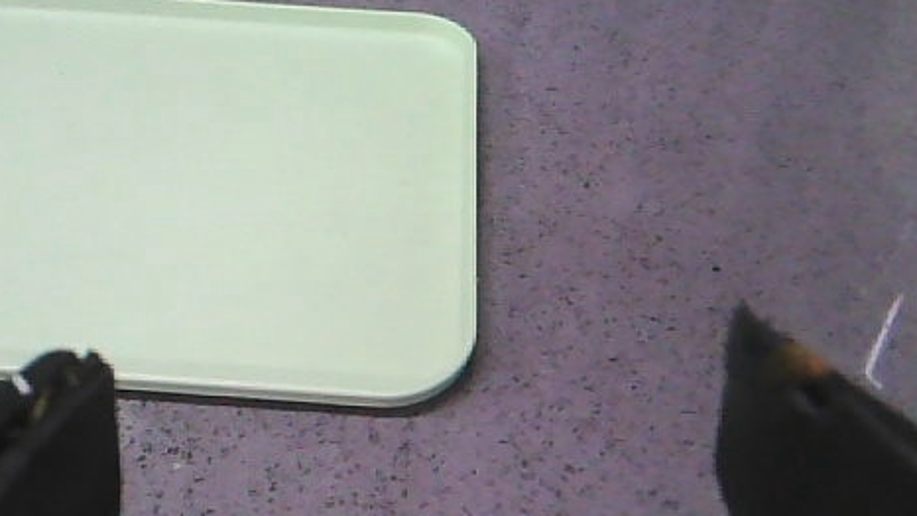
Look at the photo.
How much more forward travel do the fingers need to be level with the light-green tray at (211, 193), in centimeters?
30.0 centimeters.
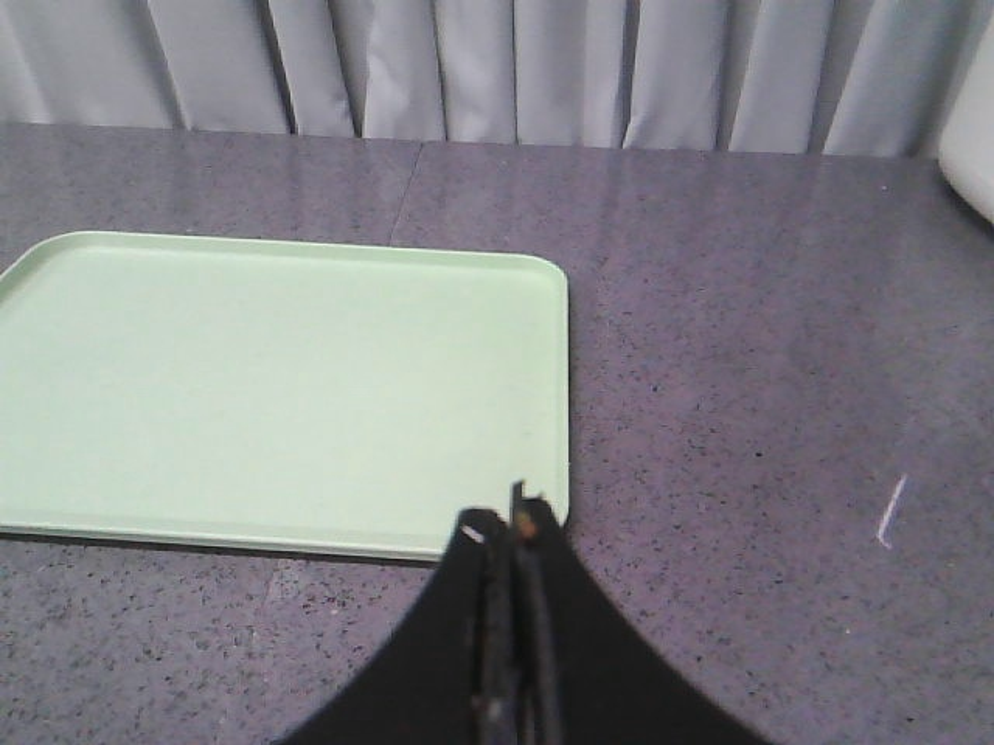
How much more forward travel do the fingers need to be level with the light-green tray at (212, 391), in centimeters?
30.1 centimeters.
